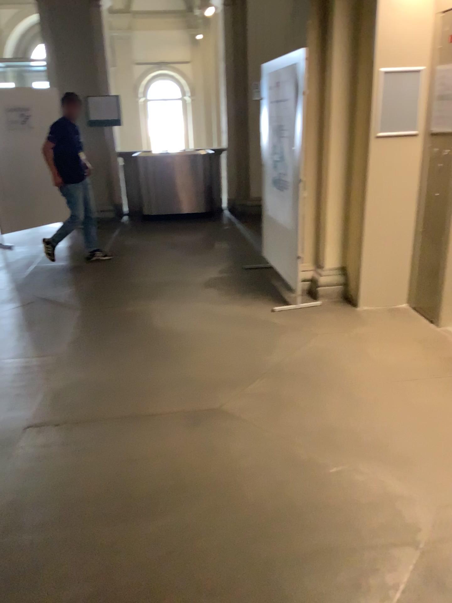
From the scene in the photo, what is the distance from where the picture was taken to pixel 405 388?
9.47 feet

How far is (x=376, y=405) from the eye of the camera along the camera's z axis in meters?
2.74

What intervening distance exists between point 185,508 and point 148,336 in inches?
70.3

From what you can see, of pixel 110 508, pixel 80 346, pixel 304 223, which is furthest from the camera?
pixel 304 223

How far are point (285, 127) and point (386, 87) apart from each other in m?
1.01

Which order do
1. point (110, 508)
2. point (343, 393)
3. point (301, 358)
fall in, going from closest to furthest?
point (110, 508) < point (343, 393) < point (301, 358)

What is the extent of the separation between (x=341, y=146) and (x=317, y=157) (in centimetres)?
22

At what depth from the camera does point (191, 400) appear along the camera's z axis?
9.34 feet

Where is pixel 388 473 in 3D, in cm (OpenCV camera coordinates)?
(72, 77, 222)

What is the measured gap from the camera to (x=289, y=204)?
443cm

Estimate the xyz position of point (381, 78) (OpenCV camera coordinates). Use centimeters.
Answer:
(107, -154, 348)

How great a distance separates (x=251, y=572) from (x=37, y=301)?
3362 mm

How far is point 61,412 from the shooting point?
2773mm

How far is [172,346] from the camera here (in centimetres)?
353

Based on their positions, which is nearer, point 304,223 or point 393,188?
point 393,188

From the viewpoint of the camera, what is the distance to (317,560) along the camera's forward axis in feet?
5.93

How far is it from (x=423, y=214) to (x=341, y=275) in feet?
2.77

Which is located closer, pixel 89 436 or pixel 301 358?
pixel 89 436

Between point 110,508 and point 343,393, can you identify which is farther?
point 343,393

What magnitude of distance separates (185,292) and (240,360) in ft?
4.75

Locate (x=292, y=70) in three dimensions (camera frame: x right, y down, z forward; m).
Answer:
(0.53, -1.87, 4.09)

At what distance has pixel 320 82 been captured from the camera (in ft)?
12.9

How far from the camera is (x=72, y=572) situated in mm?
1791
